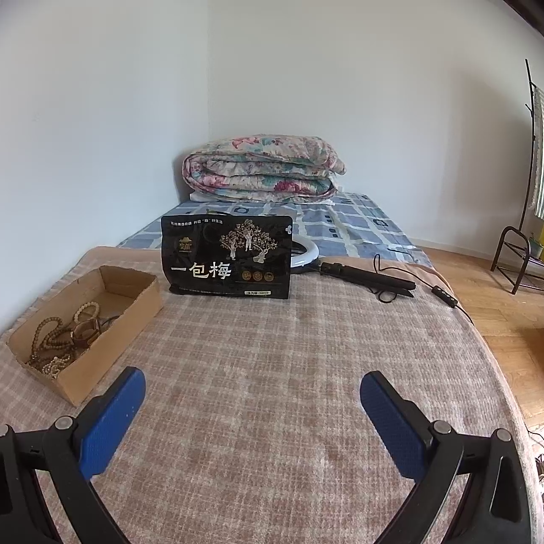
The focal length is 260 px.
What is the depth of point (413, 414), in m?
0.065
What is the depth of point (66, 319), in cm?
39.7
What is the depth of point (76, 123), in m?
0.480
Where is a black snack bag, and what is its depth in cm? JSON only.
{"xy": [221, 254], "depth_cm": 45.4}
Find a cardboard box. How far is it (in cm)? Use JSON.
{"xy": [126, 292], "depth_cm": 47.2}
